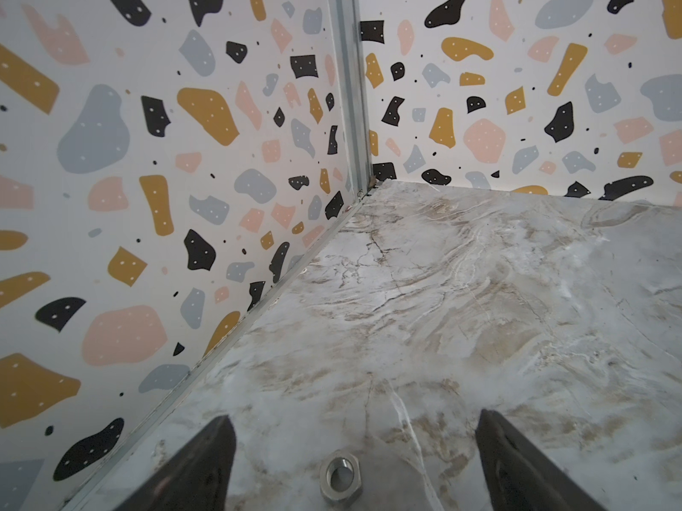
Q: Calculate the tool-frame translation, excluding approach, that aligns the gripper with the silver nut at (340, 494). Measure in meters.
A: left by 0.008; down by 0.091
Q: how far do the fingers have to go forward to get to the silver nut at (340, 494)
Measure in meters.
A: 0.030
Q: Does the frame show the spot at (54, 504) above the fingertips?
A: no
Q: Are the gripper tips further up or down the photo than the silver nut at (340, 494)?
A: up
